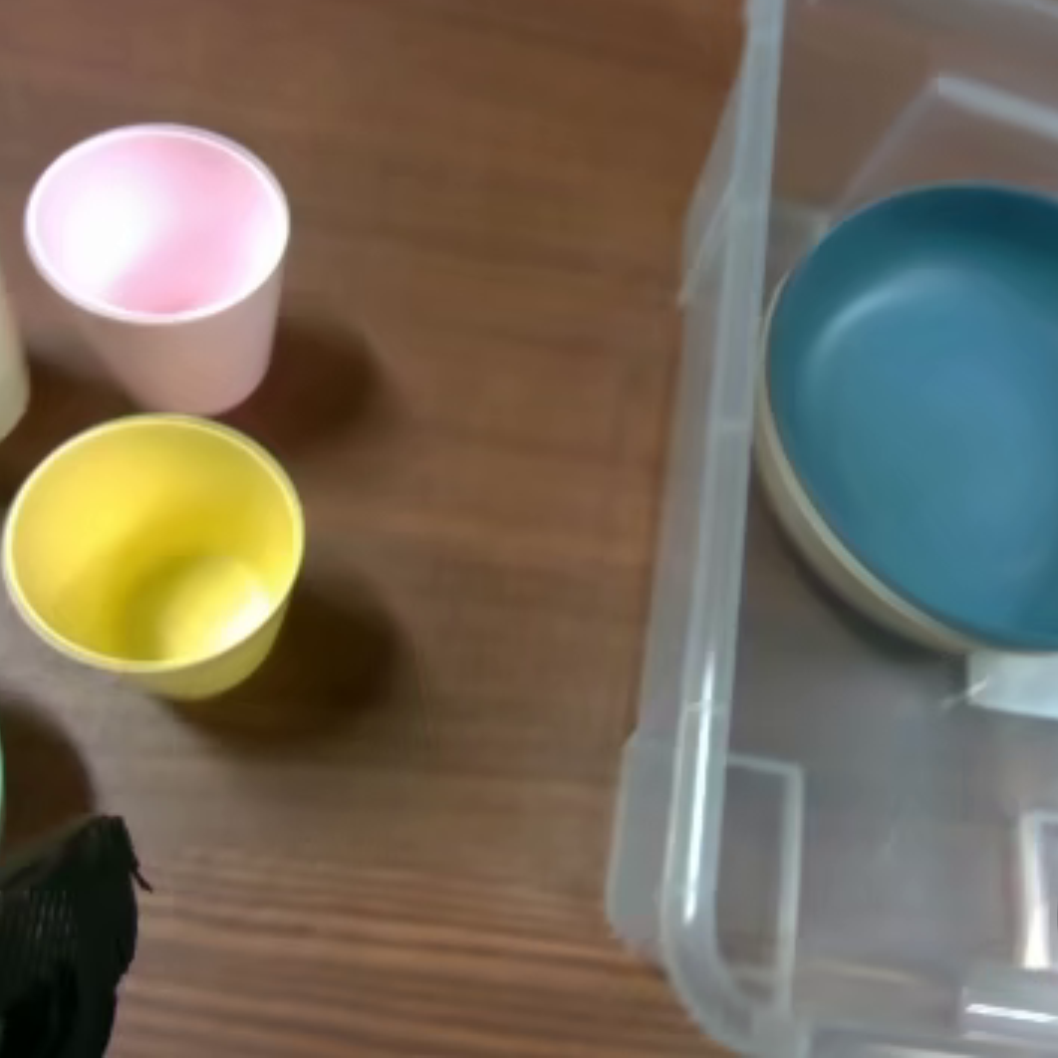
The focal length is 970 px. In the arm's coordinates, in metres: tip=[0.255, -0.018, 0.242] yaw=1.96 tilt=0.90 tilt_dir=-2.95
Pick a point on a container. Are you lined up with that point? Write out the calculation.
Container: at (865, 775)
Spot straight below the gripper: (415, 925)
Gap right in the picture ≈ 0.170 m
Gap up in the picture ≈ 0.058 m
Picture right, in the arm's axes = (cos(yaw), sin(yaw)) = (cos(1.96), sin(1.96)) = (-0.379, 0.925)
Picture up, in the arm's axes = (-sin(yaw), cos(yaw)) = (-0.925, -0.379)
Move = gap right · picture right + gap up · picture up = 0.170 · (-0.379, 0.925) + 0.058 · (-0.925, -0.379) = (-0.118, 0.135) m
Goal = tip + move = (0.255, -0.018) + (-0.118, 0.135) = (0.137, 0.117) m
Distance to move = √((-0.118)² + 0.135²) = 0.179 m
Lined up (within 0.02 m)? 0.179 ≥ 0.02, so no
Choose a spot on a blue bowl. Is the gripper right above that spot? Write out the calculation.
Blue bowl: at (1011, 434)
Spot straight below the gripper: (415, 925)
Gap right in the picture ≈ 0.242 m
Gap up in the picture ≈ 0.205 m
Picture right, in the arm's axes = (cos(yaw), sin(yaw)) = (cos(1.96), sin(1.96)) = (-0.379, 0.925)
Picture up, in the arm's axes = (-sin(yaw), cos(yaw)) = (-0.925, -0.379)
Move = gap right · picture right + gap up · picture up = 0.242 · (-0.379, 0.925) + 0.205 · (-0.925, -0.379) = (-0.281, 0.146) m
Goal = tip + move = (0.255, -0.018) + (-0.281, 0.146) = (-0.026, 0.128) m
Distance to move = √((-0.281)² + 0.146²) = 0.317 m
Lined up (within 0.02 m)? 0.317 ≥ 0.02, so no
